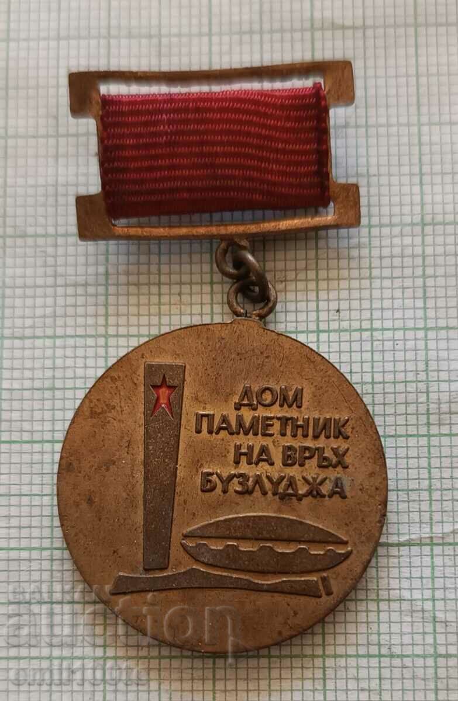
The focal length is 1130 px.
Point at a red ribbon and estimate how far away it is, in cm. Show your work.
Pixel: (213, 152)
Opposite edges: (102, 156), (327, 146)
Apparent size = sqrt((327 - 102)^2 + (156 - 146)^2) = 225 px
Real size ≈ 2.2 cm
Depth = focal length * real size / apparent size = 1130 * 2.2 / 225 = 11.0 cm
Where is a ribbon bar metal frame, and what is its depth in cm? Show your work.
Pixel: (338, 191)
Opposite edges: (77, 197), (330, 147)
Apparent size = sqrt((330 - 77)^2 + (197 - 147)^2) = 258 px
Real size ≈ 2.5 cm
Depth = focal length * real size / apparent size = 1130 * 2.5 / 258 = 10.9 cm
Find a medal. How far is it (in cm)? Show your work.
Pixel: (222, 471)
Opposite edges: (209, 101), (234, 652)
Apparent size = sqrt((234 - 209)^2 + (652 - 101)^2) = 552 px
Real size ≈ 5.2 cm
Depth = focal length * real size / apparent size = 1130 * 5.2 / 552 = 10.6 cm
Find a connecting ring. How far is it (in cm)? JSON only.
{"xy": [245, 278], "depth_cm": 11.2}
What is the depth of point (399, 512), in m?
0.11
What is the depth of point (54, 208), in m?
0.12
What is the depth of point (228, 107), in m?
0.11
